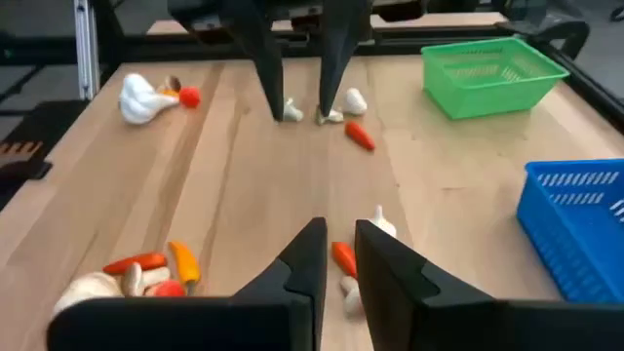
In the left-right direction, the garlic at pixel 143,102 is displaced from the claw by 22.6 centimeters to the left.
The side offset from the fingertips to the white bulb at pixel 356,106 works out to 4.7 centimeters to the right.
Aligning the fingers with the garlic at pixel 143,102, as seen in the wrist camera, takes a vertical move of 0.3 centimeters up.
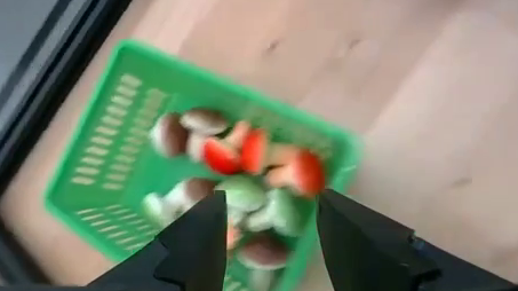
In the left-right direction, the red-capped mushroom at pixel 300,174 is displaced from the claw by 2.5 centimeters to the right.
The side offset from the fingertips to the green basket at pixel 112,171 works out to 9.3 centimeters to the left.
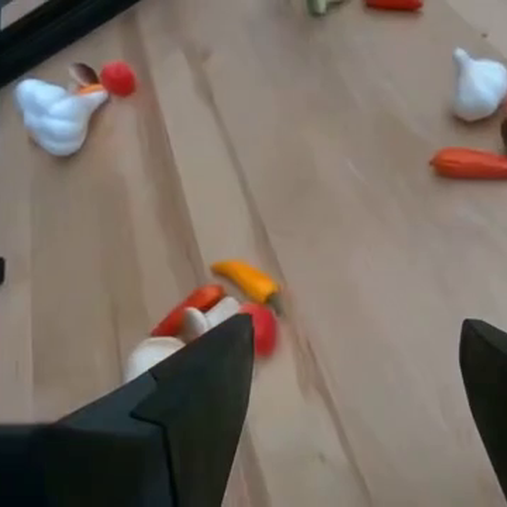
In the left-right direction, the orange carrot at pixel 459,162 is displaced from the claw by 6.9 centimeters to the right.
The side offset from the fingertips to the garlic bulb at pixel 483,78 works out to 8.3 centimeters to the right.
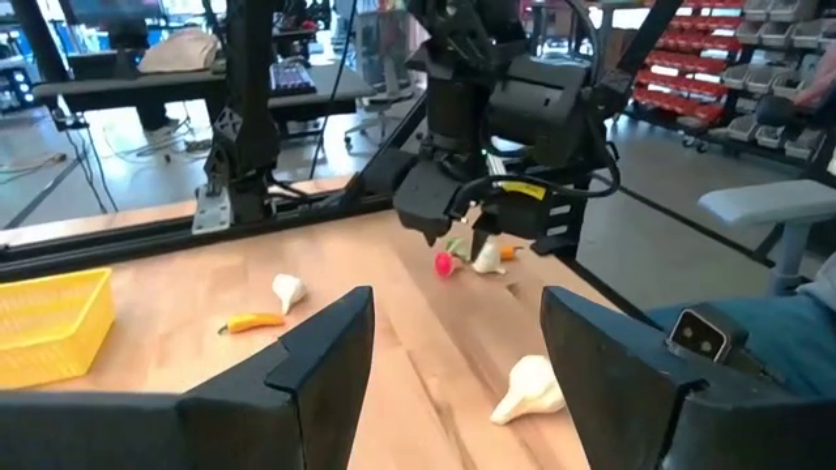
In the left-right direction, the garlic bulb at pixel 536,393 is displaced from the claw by 7.7 centimeters to the right.
